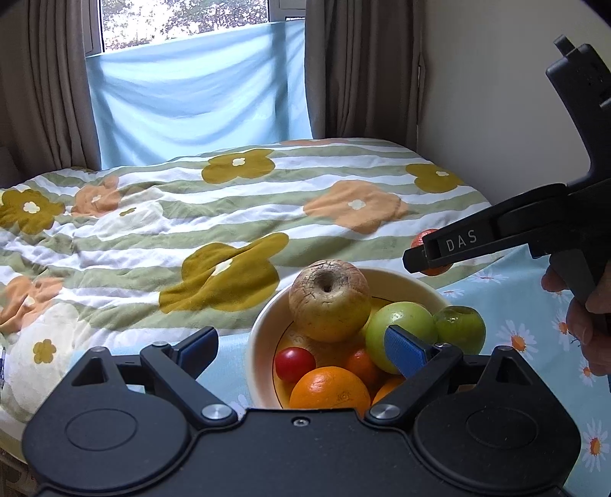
For the smooth green apple located at (461, 327) to get to the wrinkled brown apple located at (329, 296), it must be dragged across the image to the left.
Going from the bowl located at (389, 285) to the wrinkled brown apple located at (329, 296) in camera left/right, up/down and forward/back terms: 0.068 m to the left, 0.003 m down and 0.060 m back.
the bowl located at (389, 285) is the destination; in depth from the camera, the smooth green apple located at (461, 327) goes farther
